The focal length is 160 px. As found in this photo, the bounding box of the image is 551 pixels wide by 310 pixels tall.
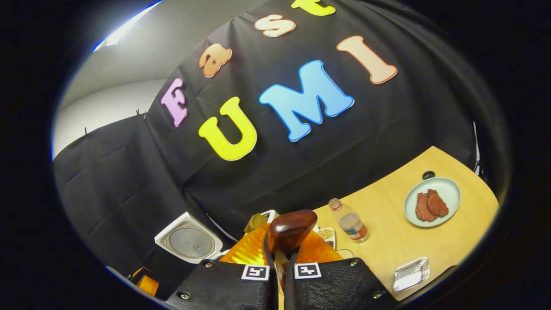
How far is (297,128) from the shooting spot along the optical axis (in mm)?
684

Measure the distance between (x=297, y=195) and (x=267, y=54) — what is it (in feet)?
2.773

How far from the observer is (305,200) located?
2.558 ft

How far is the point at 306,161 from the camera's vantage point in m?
0.717

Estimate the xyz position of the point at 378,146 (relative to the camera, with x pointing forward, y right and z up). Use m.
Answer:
(0.587, 0.465, 0.044)

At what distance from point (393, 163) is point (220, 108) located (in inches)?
37.17

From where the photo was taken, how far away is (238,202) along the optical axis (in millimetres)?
886

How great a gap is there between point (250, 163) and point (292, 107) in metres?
0.387

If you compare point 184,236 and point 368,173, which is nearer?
point 184,236

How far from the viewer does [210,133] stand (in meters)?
0.808

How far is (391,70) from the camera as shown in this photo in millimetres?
441

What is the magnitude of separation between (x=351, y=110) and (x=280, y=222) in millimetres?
651

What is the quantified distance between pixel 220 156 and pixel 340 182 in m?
0.663

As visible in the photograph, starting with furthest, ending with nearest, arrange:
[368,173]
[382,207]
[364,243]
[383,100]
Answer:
1. [368,173]
2. [383,100]
3. [382,207]
4. [364,243]

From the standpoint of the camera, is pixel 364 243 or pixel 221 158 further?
pixel 221 158

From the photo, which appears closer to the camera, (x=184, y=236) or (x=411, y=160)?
(x=184, y=236)

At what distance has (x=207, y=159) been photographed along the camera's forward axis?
2.783 ft

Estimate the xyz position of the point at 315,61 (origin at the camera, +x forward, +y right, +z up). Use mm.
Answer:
(559, 177, 483)

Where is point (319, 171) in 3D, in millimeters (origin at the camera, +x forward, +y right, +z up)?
(710, 212, -88)

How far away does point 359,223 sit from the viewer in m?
0.335

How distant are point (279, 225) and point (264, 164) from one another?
27.68 inches

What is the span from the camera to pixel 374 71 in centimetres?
47.9

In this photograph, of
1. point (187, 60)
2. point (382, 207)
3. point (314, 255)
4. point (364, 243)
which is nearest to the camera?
point (314, 255)
